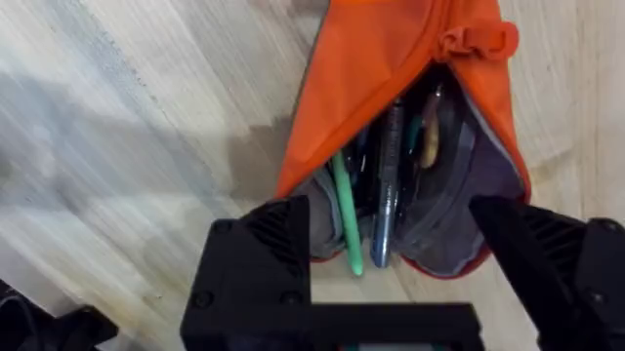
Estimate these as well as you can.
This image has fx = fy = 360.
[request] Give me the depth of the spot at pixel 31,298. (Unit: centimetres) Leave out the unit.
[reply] 33.0
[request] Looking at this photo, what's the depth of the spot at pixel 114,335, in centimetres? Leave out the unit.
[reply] 35.7
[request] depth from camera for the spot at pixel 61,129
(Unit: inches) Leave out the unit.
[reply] 10.0
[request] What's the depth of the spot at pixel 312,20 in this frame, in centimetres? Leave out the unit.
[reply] 23.3
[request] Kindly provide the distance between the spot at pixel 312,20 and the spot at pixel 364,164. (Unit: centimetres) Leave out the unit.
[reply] 10.1
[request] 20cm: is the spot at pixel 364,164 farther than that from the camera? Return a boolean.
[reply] True
